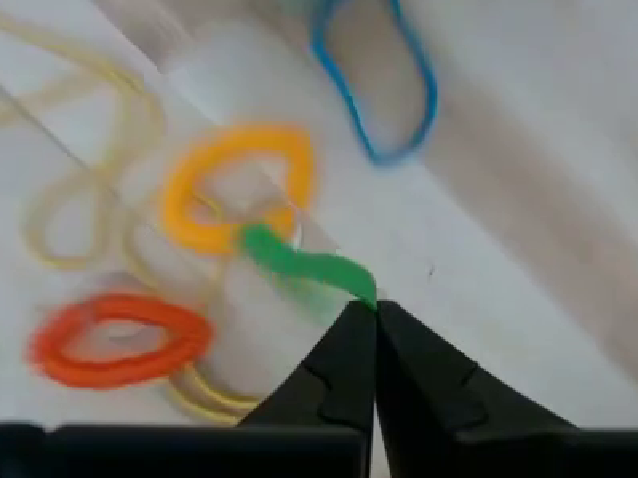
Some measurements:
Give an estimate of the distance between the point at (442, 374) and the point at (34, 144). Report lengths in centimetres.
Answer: 17.6 cm.
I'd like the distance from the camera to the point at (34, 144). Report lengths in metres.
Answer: 0.188 m.
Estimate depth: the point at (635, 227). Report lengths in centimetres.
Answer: 20.5 cm.
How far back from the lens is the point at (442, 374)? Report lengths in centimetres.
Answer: 7.1 cm.
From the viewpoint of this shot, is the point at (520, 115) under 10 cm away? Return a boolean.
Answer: False
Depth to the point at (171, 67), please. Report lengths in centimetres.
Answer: 19.0 cm.
